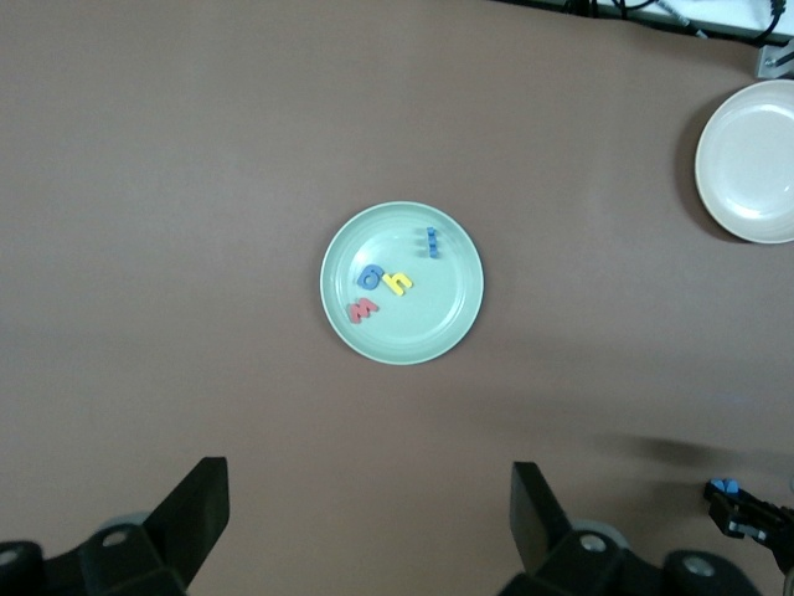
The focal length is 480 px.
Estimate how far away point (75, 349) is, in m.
0.61
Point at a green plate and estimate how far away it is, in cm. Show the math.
Pixel: (442, 323)
Edge pixels: (319, 283), (483, 283)
Apparent size = 483 − 319 = 164 px
Physical size ≈ 20.1 cm
Depth = focal length × physical size / apparent size = 480 × 20.1 / 164 = 58.8 cm
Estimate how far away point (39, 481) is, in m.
0.62
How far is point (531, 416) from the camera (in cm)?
63.2
